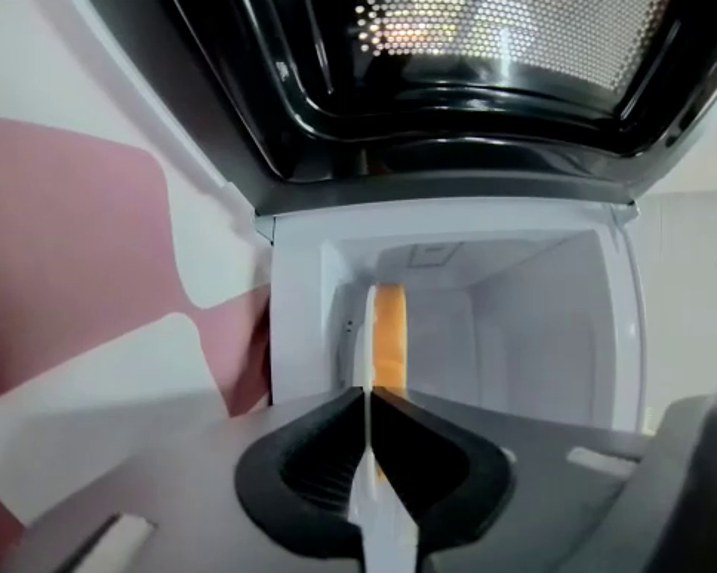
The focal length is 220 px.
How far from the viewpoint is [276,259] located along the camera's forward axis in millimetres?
121

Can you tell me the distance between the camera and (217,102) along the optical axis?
5.6cm

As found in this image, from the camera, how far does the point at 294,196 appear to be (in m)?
0.107

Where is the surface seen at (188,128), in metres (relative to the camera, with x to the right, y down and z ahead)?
(-0.067, -0.060, 0.064)

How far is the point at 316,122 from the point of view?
2.83 inches

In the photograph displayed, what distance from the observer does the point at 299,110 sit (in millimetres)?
67

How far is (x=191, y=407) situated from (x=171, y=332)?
1.33 inches

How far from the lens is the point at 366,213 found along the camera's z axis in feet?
0.379

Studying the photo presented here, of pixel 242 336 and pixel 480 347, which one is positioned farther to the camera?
pixel 480 347

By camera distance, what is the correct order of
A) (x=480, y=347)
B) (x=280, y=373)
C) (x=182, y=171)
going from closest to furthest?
(x=182, y=171) → (x=280, y=373) → (x=480, y=347)

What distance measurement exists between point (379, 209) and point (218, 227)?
3.28 inches

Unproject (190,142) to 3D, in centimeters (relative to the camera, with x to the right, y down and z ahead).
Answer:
(-7.2, -6.0, 7.2)

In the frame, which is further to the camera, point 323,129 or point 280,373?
point 280,373

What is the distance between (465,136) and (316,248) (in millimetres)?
88

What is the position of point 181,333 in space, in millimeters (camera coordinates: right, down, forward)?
(-72, 19, 78)

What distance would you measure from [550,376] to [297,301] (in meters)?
0.211

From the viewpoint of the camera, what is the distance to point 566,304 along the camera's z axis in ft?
0.425

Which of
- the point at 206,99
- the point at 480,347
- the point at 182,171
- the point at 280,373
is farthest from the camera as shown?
the point at 480,347

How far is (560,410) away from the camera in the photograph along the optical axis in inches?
5.01

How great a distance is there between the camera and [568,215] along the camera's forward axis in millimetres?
100

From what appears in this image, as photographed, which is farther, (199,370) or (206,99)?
(199,370)

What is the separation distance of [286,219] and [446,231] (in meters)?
0.090

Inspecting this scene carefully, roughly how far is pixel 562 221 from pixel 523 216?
0.028 metres
